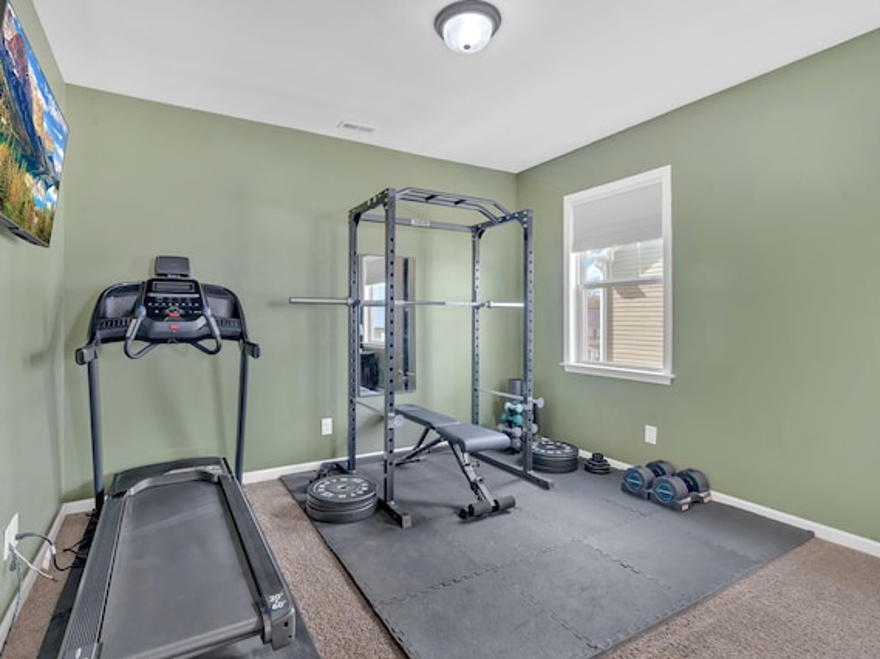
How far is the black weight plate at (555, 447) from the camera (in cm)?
368.4
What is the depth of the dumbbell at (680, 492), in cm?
292.6
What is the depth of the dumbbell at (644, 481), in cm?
308.9
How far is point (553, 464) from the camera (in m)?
3.528
